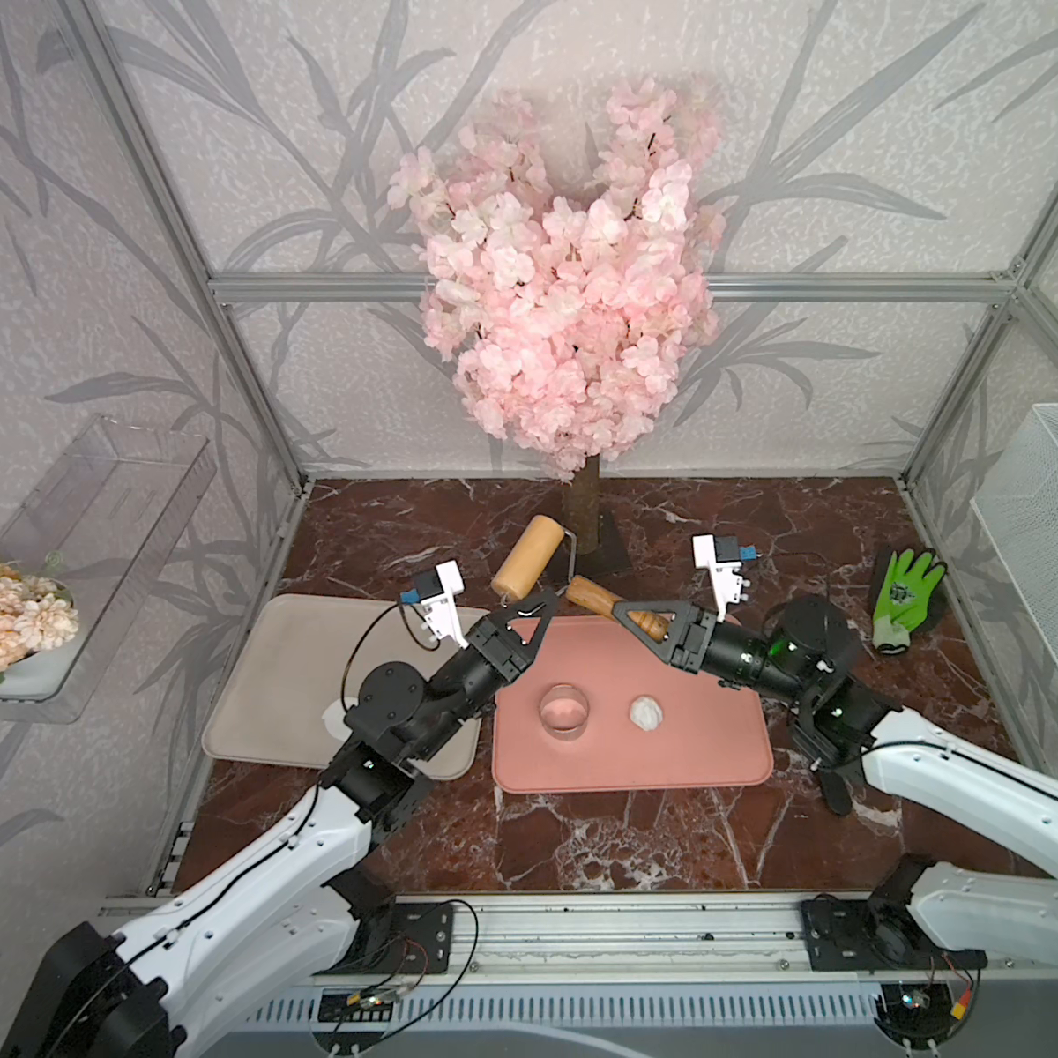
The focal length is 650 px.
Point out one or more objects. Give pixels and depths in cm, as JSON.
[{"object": "white dough ball", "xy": [645, 713], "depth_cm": 89.9}, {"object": "artificial cherry blossom tree", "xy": [564, 321], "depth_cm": 64.2}, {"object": "aluminium base rail", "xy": [527, 975], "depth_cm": 73.7}, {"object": "round metal cutter ring", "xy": [563, 707], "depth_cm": 92.7}]
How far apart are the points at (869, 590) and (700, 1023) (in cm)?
66.6
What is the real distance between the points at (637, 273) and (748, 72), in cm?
40.3
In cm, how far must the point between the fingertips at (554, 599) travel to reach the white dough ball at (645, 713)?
30.2
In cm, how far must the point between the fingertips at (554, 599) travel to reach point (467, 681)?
12.6
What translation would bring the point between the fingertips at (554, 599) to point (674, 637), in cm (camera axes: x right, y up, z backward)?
12.1, -3.3, 4.7
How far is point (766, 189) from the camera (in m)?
0.883
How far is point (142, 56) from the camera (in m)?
0.749
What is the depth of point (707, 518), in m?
1.167
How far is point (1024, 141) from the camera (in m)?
0.835
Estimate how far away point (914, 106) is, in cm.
80.7
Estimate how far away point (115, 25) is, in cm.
72.9
